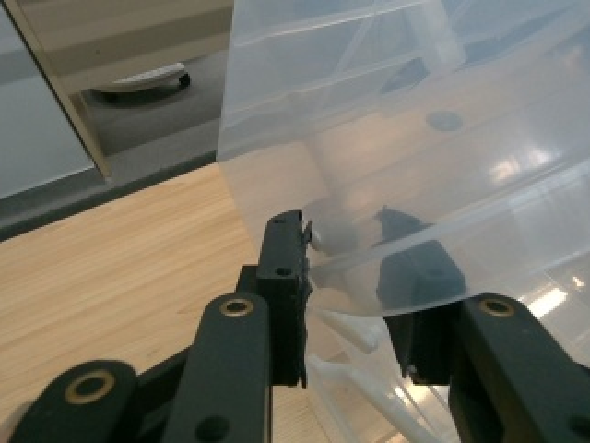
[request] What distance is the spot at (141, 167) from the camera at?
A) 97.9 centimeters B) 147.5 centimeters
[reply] B
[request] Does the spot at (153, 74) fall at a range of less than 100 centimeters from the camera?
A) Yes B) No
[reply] B
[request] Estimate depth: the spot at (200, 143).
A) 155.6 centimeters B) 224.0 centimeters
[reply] A
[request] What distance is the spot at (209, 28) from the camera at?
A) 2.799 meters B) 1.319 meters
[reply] B
